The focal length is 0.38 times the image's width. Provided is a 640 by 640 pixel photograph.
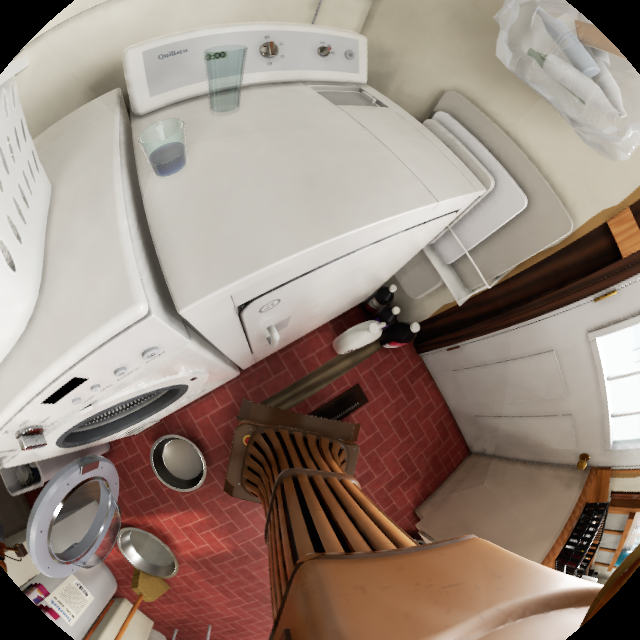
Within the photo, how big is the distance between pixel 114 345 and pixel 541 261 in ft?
3.347

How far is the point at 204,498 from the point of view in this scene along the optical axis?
34.45 inches

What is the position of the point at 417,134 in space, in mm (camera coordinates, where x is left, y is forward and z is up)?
(-256, 472, 488)

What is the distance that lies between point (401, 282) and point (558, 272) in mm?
701

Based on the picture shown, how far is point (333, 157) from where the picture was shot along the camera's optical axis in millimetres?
358

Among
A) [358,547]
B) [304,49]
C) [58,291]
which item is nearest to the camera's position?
[58,291]

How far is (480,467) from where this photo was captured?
1.050m

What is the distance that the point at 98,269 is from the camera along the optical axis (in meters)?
0.173

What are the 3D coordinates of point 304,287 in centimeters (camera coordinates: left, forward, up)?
(2.8, 43.2, 5.8)

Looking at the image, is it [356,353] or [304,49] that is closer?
[304,49]

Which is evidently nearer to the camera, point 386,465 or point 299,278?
point 299,278

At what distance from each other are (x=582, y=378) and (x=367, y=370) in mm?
1028

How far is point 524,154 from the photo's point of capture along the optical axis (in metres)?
0.382

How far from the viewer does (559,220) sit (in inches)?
15.32

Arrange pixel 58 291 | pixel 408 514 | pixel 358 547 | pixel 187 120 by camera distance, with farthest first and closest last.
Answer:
pixel 408 514
pixel 187 120
pixel 358 547
pixel 58 291

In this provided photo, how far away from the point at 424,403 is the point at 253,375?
0.964 m

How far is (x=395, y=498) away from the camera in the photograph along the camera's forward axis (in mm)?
1073

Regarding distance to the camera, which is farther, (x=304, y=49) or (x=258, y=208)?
(x=304, y=49)

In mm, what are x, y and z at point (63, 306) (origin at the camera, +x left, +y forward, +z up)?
(270, 153, 14)

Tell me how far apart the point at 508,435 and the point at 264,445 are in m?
1.197

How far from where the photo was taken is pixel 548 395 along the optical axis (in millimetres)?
634

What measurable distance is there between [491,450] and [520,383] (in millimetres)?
618

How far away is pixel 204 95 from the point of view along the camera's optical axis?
14.25 inches
